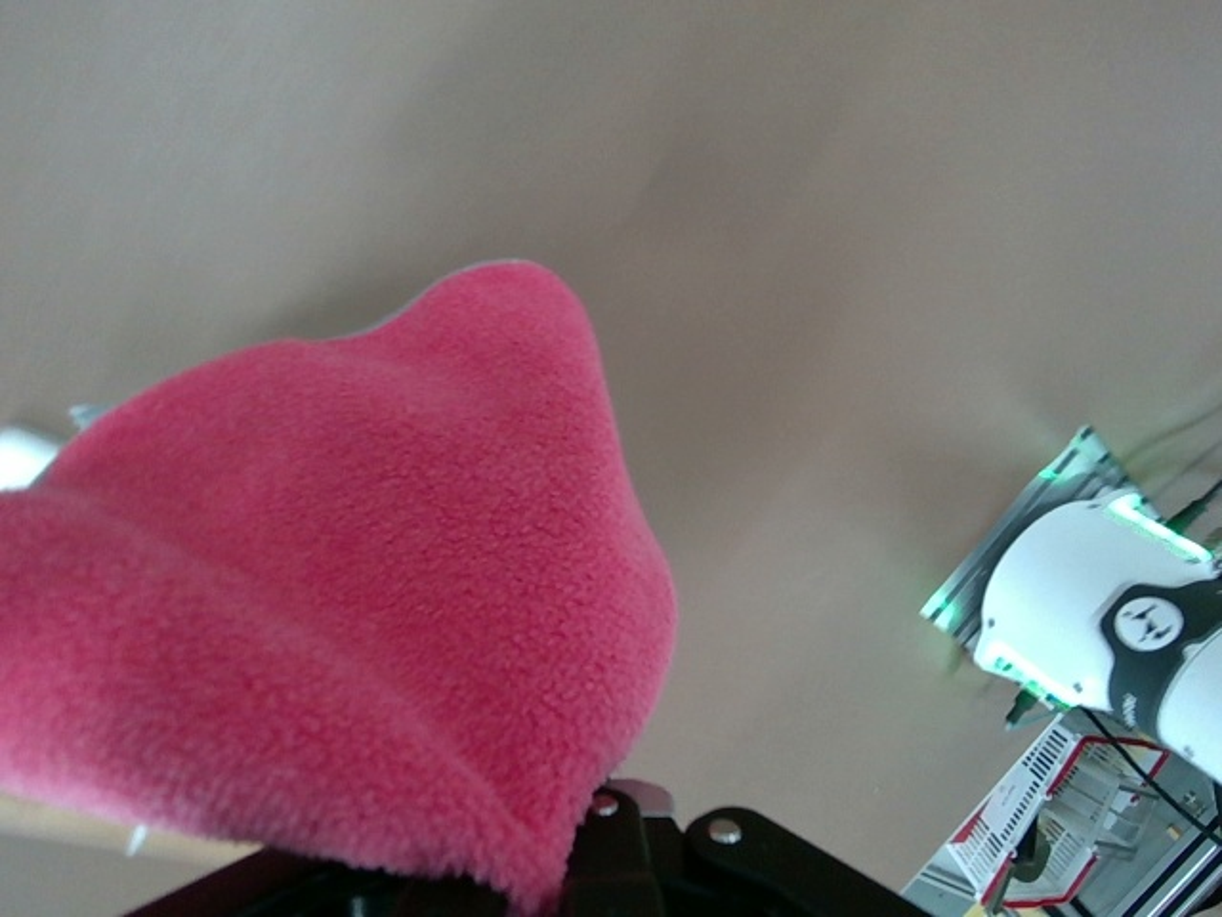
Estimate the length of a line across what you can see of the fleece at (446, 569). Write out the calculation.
Real size ~ 12.8 cm
Endpoints: (43, 479), (674, 621)
Size in pixels = sqrt((674 - 43)**2 + (621 - 479)**2) = 647 px
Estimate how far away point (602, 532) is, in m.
0.145
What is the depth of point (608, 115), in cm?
36.4
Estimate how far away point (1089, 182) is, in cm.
47.8
